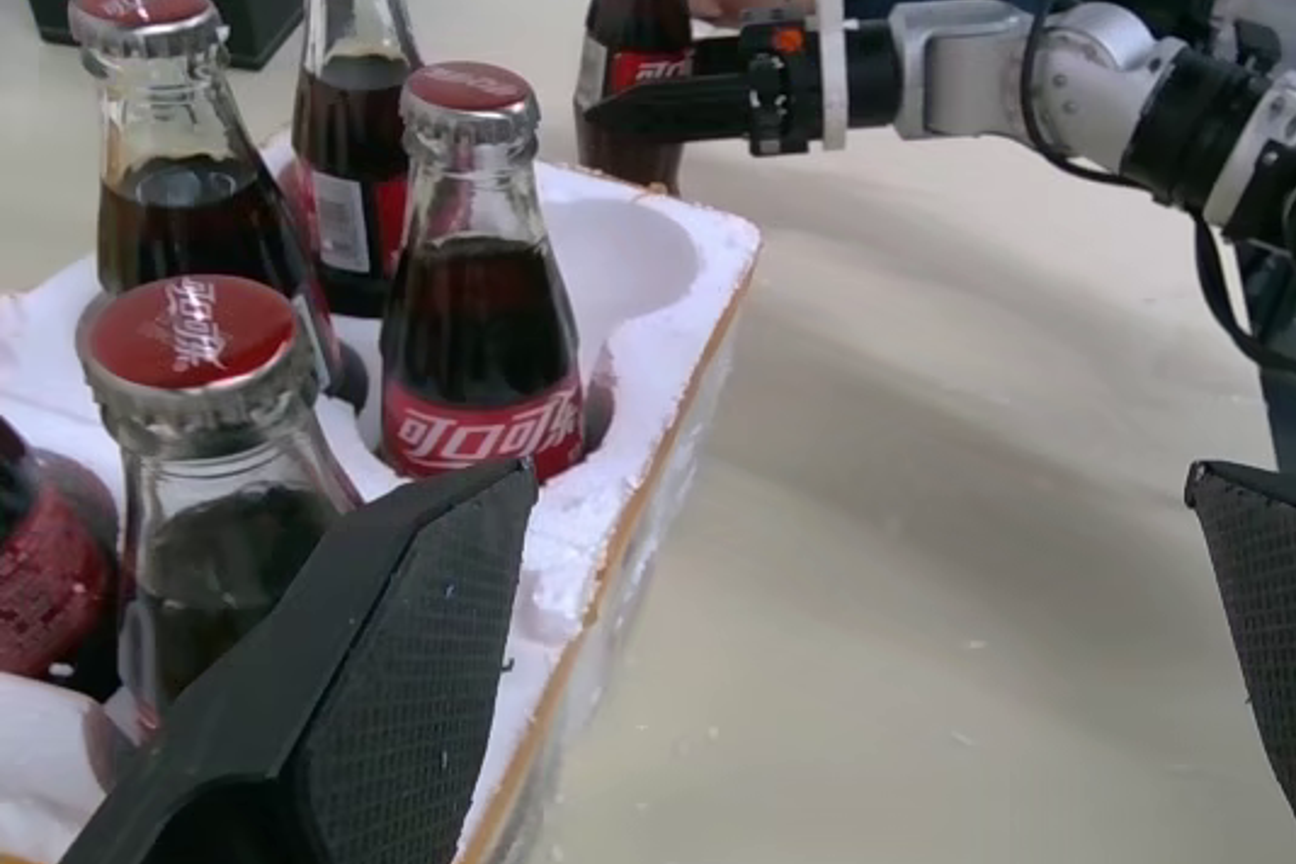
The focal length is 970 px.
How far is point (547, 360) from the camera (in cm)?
23.6
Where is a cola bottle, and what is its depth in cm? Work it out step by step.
Position in the image: (481, 384)
Edge pixels: (399, 271), (556, 271)
Span in the image = 556 - 399 = 157 px
Actual span ≈ 3.6 cm
Distance from the camera = focal length · actual span / span in the image = 970 · 3.6 / 157 = 22.2 cm
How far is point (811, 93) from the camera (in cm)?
40.7
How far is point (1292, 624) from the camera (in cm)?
8.3
